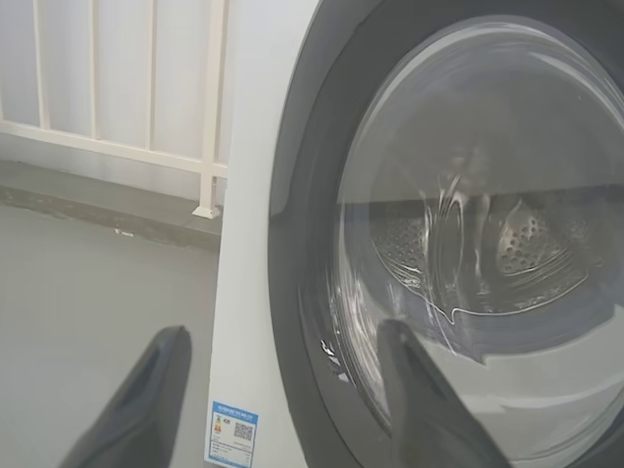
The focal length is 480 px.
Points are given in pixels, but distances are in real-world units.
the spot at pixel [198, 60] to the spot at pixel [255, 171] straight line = 106 centimetres
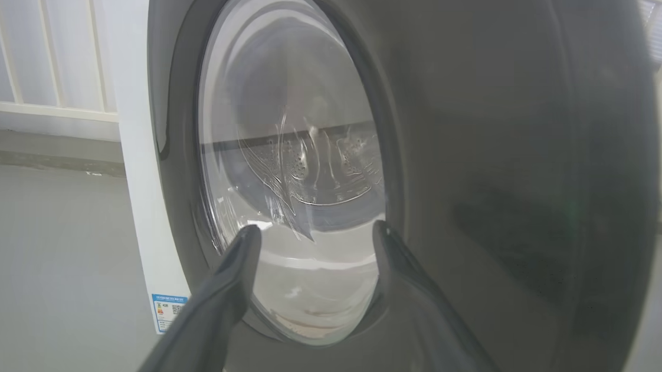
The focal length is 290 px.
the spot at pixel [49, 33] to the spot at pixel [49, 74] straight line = 16 centimetres
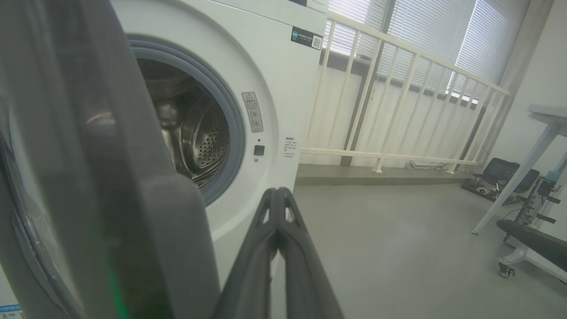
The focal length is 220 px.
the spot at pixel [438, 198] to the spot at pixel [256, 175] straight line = 180 centimetres
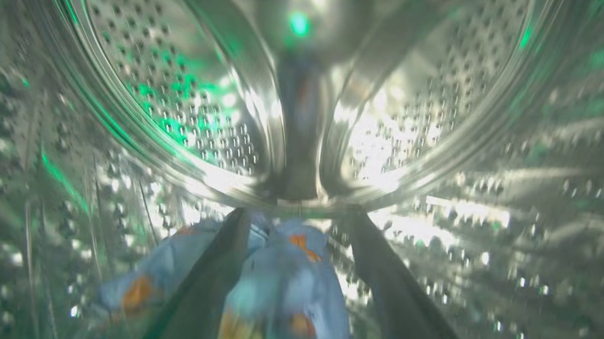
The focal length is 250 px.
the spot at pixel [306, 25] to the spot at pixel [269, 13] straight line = 3 centimetres
